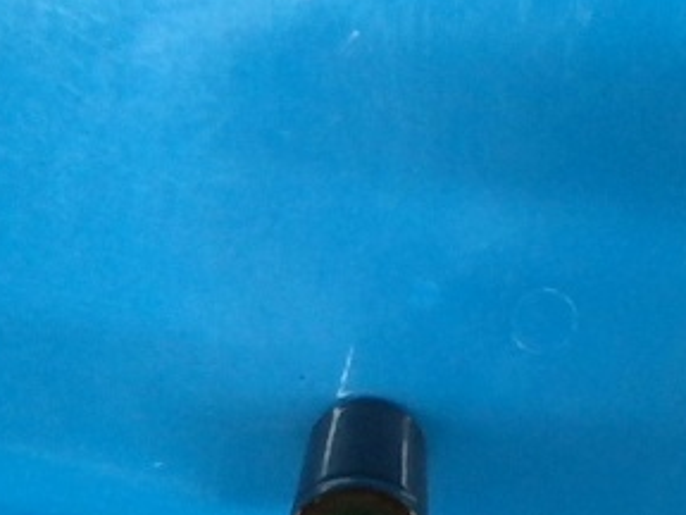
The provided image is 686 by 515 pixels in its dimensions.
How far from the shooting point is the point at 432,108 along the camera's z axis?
0.682ft

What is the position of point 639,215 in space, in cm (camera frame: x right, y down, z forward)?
(6.9, -1.0, 21.1)

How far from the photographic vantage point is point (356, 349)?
0.23 m

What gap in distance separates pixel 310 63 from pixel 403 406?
0.09m

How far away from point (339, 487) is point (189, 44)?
0.333 ft

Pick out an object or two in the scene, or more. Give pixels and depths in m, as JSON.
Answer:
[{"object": "capacitor", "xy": [358, 509], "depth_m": 0.189}]

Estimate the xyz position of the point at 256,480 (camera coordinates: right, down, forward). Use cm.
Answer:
(-2.2, 5.7, 23.7)

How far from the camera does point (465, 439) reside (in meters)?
0.23

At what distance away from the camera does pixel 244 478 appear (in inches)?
9.34

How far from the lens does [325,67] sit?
0.21 metres

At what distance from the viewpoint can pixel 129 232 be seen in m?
0.22

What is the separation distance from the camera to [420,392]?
227 mm

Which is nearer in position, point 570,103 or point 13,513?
point 570,103

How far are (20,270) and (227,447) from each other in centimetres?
6.6

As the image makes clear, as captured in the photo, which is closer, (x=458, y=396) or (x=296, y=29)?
(x=296, y=29)

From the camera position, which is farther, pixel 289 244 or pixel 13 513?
pixel 13 513

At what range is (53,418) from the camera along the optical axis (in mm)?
236

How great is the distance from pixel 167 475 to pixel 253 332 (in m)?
0.05
